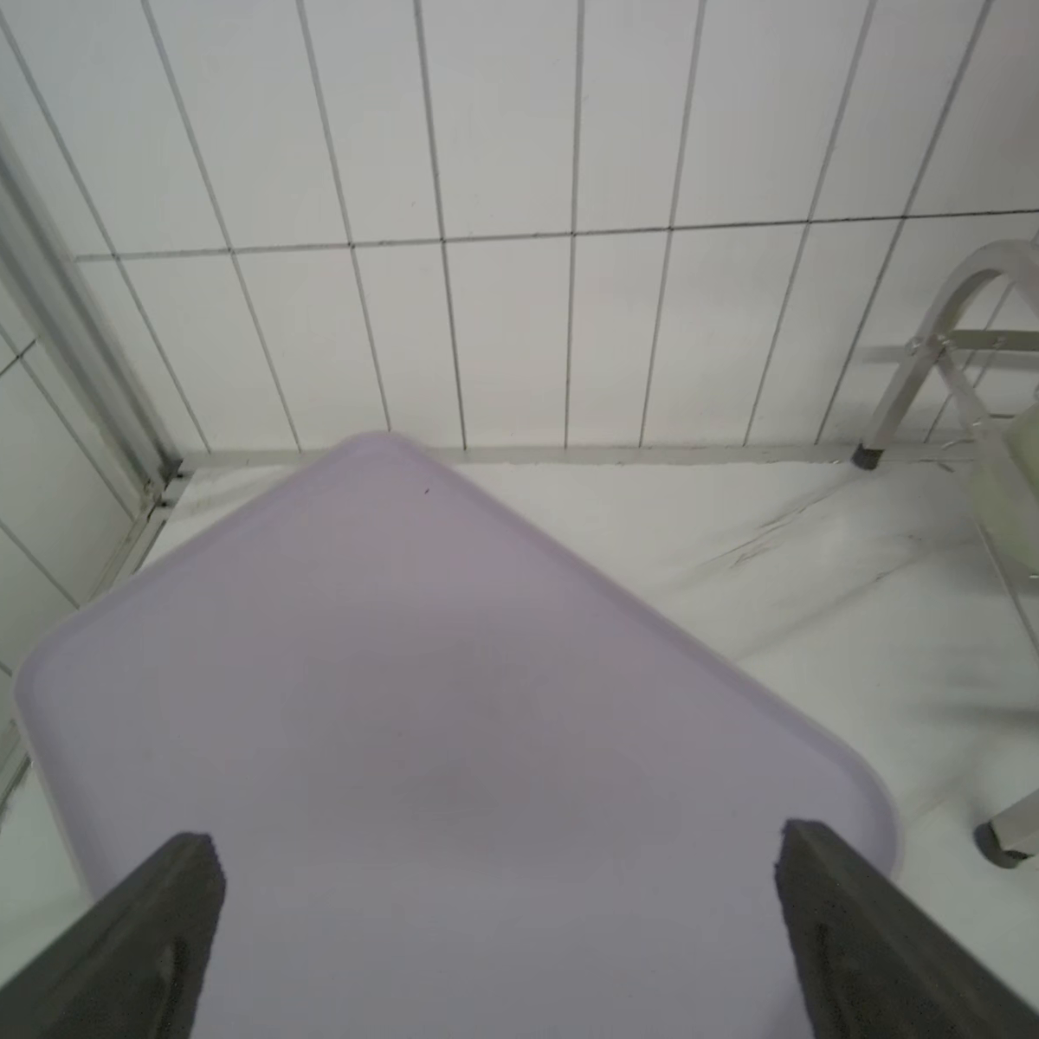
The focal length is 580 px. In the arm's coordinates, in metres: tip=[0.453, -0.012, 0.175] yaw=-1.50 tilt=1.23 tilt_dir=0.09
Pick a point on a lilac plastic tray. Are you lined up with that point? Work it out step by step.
Lilac plastic tray: pixel (489, 784)
Where the gripper would land, going straight down: (478, 994)
Error right in the picture ≈ 0.007 m
Error up in the picture ≈ 0.071 m
Picture right, in the arm's axes = (cos(yaw), sin(yaw)) = (cos(-1.50), sin(-1.50)) = (0.071, -0.997)
Picture up, in the arm's axes = (-sin(yaw), cos(yaw)) = (0.997, 0.071)
Move = error right × picture right + error up × picture up = 0.007 × (0.071, -0.997) + 0.071 × (0.997, 0.071) = (0.071, -0.002) m
Goal = tip + move = (0.453, -0.012) + (0.071, -0.002) = (0.524, -0.014) m
Distance to move = √(0.071² + (-0.002)²) = 0.071 m
Lined up (within 0.02 m)? 0.071 ≥ 0.02, so no
